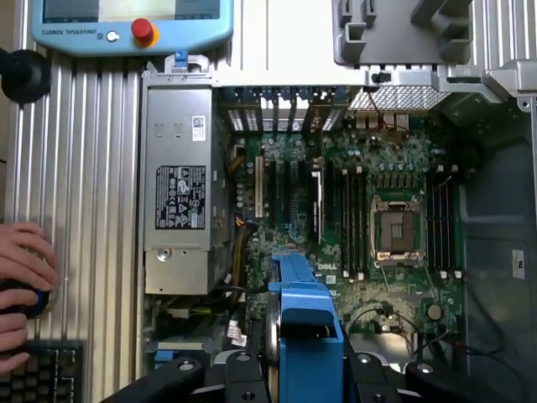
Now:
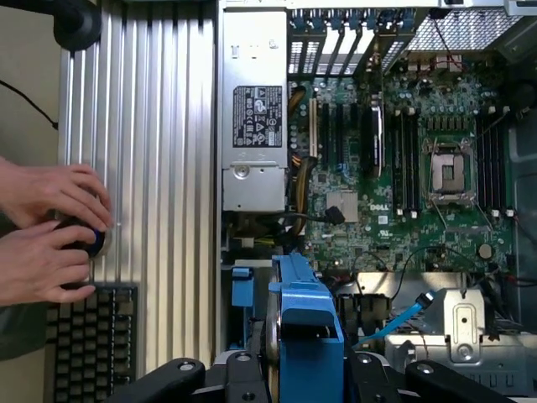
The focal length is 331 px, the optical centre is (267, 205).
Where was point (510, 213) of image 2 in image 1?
[458, 275]
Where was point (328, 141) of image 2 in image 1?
[275, 199]
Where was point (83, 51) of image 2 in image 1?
[32, 104]
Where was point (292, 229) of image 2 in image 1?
[230, 297]
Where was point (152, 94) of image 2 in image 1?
[101, 148]
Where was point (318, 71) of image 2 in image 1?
[266, 128]
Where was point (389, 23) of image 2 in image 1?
[324, 93]
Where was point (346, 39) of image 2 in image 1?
[282, 108]
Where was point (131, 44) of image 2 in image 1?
[80, 96]
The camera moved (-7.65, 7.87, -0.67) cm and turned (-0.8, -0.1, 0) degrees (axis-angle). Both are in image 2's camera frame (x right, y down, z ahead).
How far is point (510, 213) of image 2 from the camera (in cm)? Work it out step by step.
Match in image 1: (458, 275)
Lens distortion: small
Corrected for the turn = (458, 275) rotated by (0.8, 0.1, 0) degrees = (458, 270)
Disparity in y = 270 - 213 = 57 px
Pixels from centre = 270 - 205 = 65 px
Depth = (focal length * move down - pixels from centre * move ahead) / disparity = (331 * 7.87 - 65 * (-0.67)) / 57 = (2604.97 - (-43.55)) / 57 = 2648.52 / 57 = 46.5 cm
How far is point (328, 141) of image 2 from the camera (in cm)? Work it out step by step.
Match in image 1: (275, 199)
Lens distortion: small
Corrected for the turn = (275, 199) rotated by (0.8, 0.1, 0) degrees = (276, 194)
Disparity in y = 194 - 141 = 53 px
Pixels from centre = 194 - 205 = -11 px
Depth = (focal length * move down - pixels from centre * move ahead) / disparity = (331 * 7.87 - (-11) * (-0.67)) / 53 = (2604.97 - 7.37) / 53 = 2597.6 / 53 = 49.0 cm
